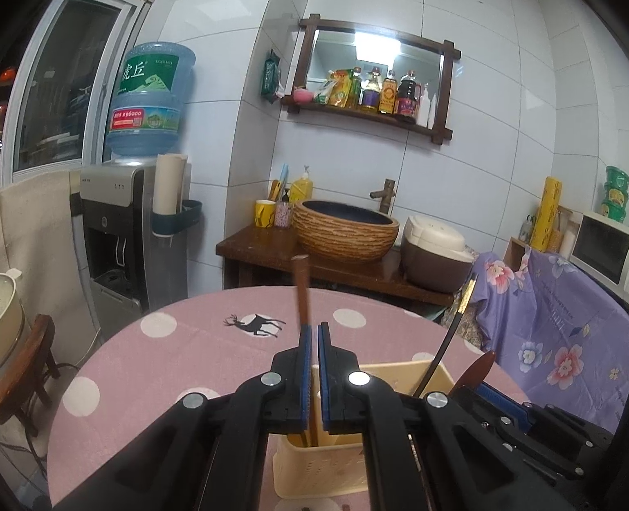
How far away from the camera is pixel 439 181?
1024mm

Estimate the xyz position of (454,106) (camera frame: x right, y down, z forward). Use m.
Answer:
(0.652, -0.709, 0.886)

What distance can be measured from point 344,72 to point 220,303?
1022mm

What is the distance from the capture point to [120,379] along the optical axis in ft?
0.79

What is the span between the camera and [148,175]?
21.98 inches

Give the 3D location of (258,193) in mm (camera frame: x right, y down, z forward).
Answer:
(-244, -269, 1051)

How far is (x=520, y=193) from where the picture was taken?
3.101ft

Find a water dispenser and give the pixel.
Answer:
[121, 221]

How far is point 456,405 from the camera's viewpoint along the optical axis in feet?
0.19

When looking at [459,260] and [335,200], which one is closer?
[459,260]

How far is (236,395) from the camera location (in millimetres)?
68

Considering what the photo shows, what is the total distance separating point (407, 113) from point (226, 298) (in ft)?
3.08

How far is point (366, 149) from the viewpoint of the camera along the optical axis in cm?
103.8

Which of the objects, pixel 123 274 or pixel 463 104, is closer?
pixel 123 274

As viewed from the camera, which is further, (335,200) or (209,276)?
(335,200)

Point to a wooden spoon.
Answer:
(301, 290)

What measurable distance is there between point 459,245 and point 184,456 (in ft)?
2.49

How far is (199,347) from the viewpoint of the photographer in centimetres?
35.3

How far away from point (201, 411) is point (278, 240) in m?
0.86
